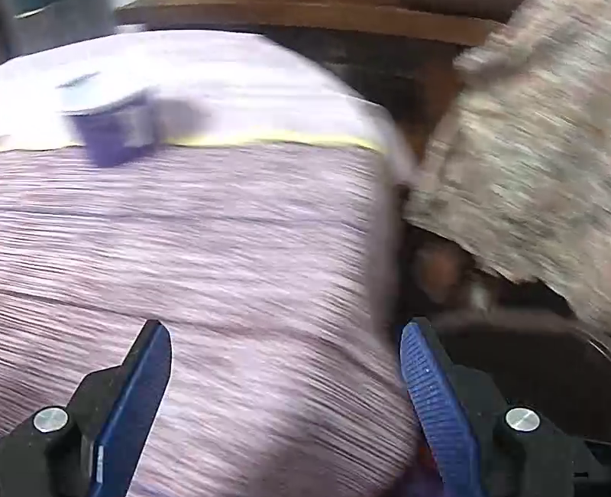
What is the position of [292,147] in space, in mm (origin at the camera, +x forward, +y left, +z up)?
(319, 8, 69)

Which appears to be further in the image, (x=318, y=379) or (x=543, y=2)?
(x=543, y=2)

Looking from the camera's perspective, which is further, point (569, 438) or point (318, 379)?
point (318, 379)

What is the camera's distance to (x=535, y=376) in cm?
40.3

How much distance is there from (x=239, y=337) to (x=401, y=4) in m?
0.547

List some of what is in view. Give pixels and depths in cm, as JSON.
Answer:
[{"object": "dark trash bin", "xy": [537, 364], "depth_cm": 39.5}, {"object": "purple cup", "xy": [113, 121], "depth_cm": 30.4}]

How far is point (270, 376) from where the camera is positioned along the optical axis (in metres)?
0.192

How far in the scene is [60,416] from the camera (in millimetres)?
73

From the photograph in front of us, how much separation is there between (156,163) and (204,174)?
0.045 metres

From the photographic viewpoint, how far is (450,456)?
8.0cm

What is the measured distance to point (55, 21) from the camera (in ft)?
2.814

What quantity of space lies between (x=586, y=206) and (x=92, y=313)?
616mm

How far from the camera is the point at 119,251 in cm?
25.6

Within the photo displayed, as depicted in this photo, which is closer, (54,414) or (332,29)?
(54,414)

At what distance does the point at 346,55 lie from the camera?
0.688 m

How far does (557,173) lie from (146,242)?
0.531 meters

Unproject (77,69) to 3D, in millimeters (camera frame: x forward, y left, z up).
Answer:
(517, 290, 224)

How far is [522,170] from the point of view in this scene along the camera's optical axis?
58.2cm
